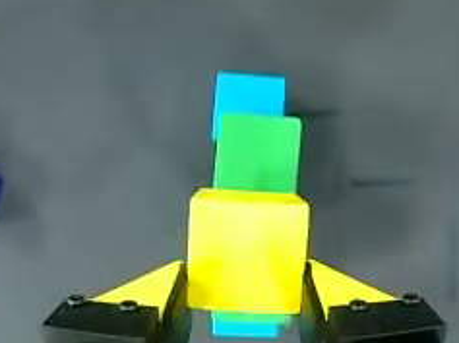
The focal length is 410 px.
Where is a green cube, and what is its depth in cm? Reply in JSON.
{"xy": [256, 146], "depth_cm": 14.4}
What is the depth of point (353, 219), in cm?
20.2
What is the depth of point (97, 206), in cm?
19.6
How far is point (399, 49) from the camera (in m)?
0.21
